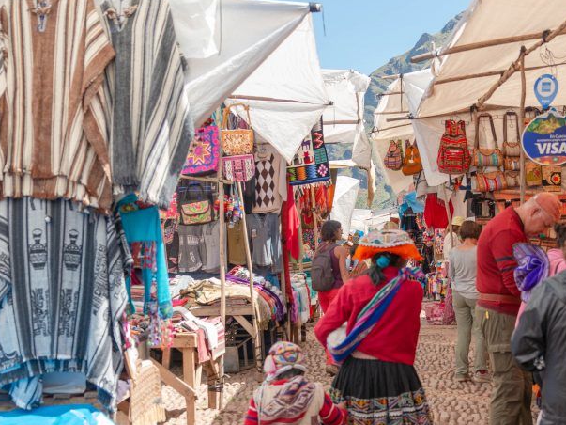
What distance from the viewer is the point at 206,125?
8.06 metres

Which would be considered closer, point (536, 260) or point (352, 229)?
point (536, 260)

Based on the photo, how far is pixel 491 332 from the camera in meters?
4.54

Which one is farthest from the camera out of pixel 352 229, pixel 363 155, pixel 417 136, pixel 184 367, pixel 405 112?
pixel 352 229

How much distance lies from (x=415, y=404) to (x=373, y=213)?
2731 centimetres

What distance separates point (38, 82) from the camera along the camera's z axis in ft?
12.2

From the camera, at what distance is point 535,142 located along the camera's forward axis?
5.61 m

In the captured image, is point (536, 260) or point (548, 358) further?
point (536, 260)

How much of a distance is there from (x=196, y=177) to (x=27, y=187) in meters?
4.48

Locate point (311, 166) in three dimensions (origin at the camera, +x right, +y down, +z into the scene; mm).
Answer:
(437, -694, 10658)

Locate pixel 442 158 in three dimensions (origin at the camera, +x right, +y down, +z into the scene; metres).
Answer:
(1.89, -0.64, 8.10)

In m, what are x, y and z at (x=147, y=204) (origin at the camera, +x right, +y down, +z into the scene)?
(-0.75, -0.04, 3.99)

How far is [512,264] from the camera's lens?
4.30 m

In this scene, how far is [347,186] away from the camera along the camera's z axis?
808 inches

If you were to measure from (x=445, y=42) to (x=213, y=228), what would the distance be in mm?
4918

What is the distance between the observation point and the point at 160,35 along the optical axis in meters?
3.83

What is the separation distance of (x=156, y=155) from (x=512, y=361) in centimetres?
255

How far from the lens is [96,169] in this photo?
3.73 metres

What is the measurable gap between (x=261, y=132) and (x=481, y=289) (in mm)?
4361

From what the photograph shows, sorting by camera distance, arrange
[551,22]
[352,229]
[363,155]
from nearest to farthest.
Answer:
1. [551,22]
2. [363,155]
3. [352,229]

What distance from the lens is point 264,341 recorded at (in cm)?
964

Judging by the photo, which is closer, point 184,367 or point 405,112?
point 184,367

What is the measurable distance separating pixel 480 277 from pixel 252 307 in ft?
13.1
